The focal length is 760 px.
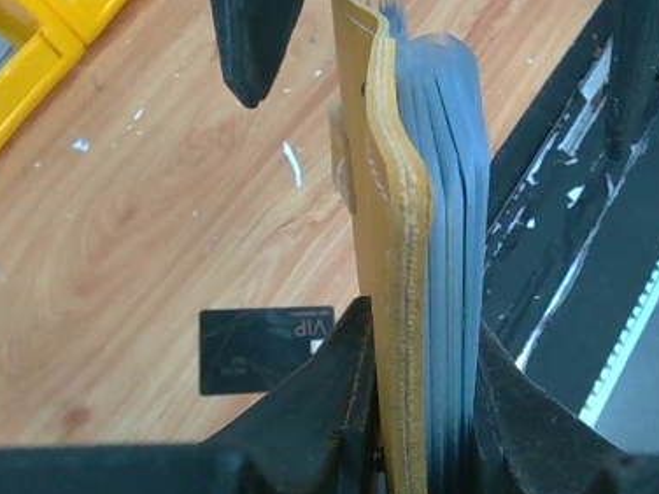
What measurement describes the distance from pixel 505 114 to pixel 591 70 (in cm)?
8.5

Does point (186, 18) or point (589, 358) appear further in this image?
point (186, 18)

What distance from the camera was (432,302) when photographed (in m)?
0.098

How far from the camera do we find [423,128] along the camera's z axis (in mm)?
106

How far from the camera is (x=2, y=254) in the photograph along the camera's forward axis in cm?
48.9

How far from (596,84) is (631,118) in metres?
0.473

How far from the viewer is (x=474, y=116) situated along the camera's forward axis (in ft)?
0.356

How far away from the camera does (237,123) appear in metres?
0.527

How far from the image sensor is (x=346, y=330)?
0.130 meters

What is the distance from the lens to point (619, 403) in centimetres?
50.1

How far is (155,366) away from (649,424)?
32.9 cm

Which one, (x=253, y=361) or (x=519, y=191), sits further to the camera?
(x=519, y=191)

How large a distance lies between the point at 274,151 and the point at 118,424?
0.653 feet

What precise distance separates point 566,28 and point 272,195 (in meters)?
0.270

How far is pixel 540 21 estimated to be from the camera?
576 millimetres

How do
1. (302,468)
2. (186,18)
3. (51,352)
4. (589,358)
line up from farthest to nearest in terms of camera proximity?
(186,18) > (589,358) > (51,352) > (302,468)

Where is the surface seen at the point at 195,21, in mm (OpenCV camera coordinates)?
(-92, -158, 543)

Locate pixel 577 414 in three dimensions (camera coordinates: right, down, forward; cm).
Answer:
(3.0, 2.0, 8.9)

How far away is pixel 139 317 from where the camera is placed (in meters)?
0.487

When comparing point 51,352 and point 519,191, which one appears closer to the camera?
point 51,352

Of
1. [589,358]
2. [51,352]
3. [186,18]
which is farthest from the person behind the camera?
[186,18]

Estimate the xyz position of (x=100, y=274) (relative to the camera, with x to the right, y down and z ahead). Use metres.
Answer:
(-0.140, 0.017, 0.491)

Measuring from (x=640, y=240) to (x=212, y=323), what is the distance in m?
0.308
